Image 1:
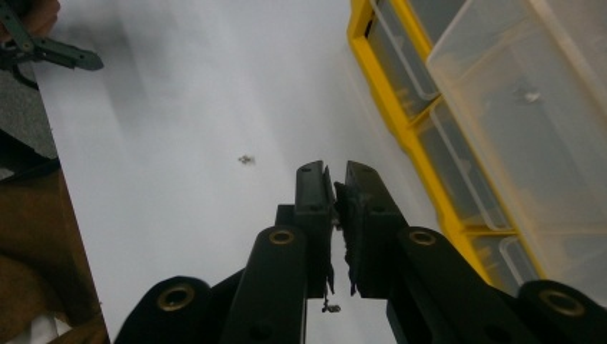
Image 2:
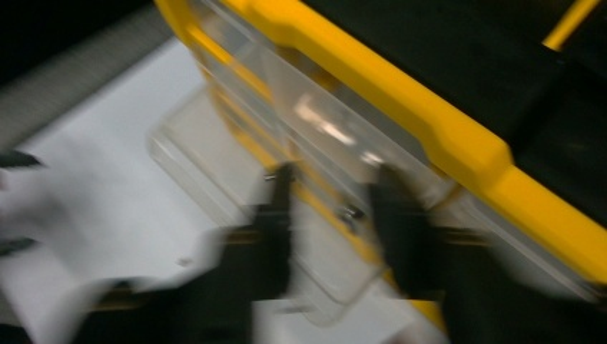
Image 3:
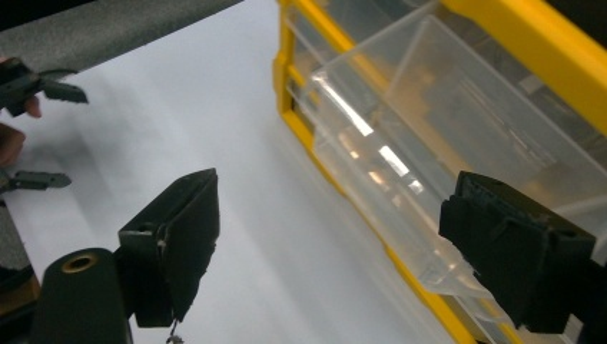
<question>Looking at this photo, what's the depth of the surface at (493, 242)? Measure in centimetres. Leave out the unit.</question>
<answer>7.8</answer>
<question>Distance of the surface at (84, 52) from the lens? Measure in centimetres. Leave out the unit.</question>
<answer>123.7</answer>
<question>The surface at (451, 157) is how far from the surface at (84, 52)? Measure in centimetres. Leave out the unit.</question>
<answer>149.3</answer>
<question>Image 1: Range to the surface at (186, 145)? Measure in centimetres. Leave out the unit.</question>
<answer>34.9</answer>
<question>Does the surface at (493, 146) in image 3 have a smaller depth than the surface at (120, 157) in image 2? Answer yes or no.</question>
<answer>Yes</answer>
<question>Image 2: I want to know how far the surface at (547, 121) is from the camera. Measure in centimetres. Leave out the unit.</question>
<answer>12.0</answer>
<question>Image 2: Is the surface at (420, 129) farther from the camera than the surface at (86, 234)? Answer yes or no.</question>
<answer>No</answer>
